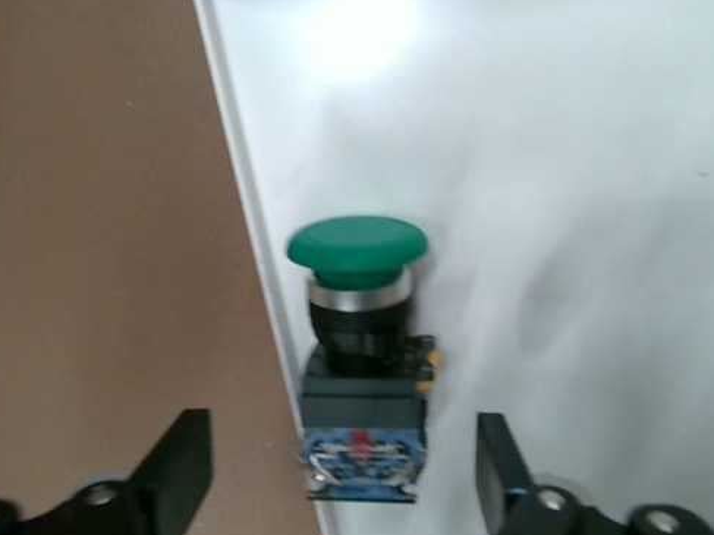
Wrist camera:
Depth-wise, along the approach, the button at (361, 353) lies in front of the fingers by 5.0 cm.
